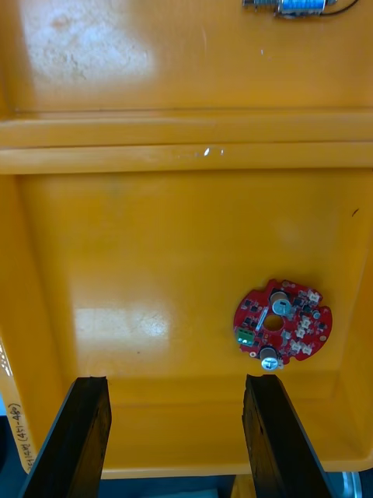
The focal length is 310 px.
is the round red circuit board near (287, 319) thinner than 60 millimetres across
Nope.

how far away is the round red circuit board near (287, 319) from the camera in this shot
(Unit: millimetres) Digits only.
284

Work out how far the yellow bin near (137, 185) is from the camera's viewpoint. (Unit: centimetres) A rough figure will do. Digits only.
25

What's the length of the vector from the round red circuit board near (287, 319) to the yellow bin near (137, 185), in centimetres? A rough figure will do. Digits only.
18

